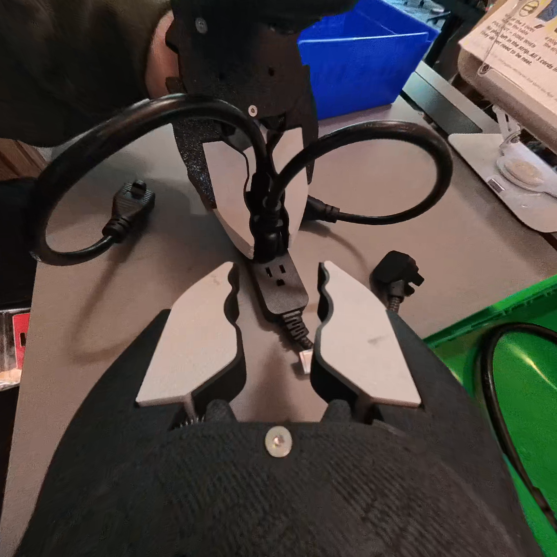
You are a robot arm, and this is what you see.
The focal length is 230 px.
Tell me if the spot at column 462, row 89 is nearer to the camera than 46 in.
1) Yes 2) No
2

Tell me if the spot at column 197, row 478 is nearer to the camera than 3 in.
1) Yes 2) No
1

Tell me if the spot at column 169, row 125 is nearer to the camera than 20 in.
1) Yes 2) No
1

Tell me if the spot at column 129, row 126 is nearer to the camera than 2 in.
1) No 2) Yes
1

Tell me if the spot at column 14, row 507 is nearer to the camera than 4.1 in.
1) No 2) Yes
1

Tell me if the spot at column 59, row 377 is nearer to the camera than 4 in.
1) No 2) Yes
1

